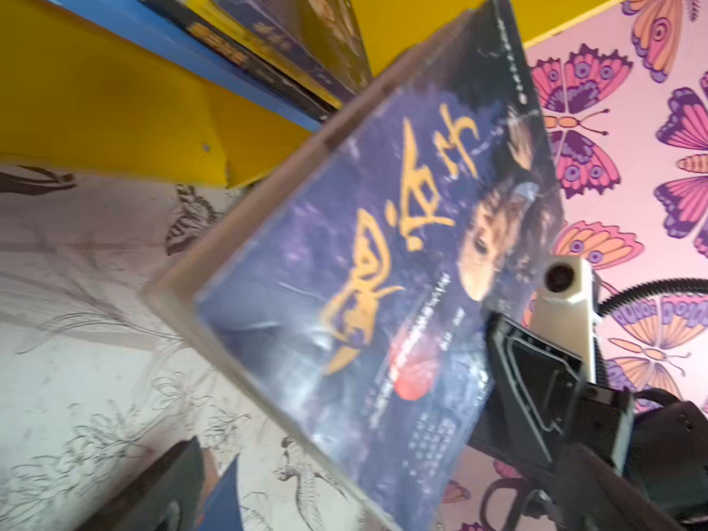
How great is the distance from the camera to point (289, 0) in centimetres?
20.9

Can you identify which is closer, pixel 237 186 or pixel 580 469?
pixel 580 469

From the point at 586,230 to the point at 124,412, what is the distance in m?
0.651

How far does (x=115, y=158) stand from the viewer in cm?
28.8

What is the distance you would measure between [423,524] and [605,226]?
1.961 ft

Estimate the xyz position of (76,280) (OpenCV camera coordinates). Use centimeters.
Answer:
(-17.9, 0.9, 25.1)

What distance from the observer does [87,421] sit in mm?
234

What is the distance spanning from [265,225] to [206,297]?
0.070 feet

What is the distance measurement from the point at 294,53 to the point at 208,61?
0.156 feet

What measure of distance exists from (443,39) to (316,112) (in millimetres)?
169

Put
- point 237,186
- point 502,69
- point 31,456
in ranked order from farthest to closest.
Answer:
point 237,186 > point 31,456 > point 502,69

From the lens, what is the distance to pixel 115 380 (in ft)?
0.837

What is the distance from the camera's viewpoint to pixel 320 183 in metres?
0.103

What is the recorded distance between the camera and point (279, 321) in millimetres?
96

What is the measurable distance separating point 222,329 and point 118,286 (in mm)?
235

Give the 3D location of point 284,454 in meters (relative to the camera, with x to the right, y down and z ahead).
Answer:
(-0.068, 0.176, 0.375)

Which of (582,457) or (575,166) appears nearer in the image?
(582,457)

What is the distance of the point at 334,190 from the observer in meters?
0.106

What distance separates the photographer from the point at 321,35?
24.2 cm

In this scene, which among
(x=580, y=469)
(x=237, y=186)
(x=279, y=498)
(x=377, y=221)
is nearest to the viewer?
(x=580, y=469)

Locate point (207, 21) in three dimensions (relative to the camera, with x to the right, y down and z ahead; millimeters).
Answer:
(-70, -111, 180)

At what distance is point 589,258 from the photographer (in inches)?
23.10

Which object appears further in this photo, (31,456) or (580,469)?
(31,456)
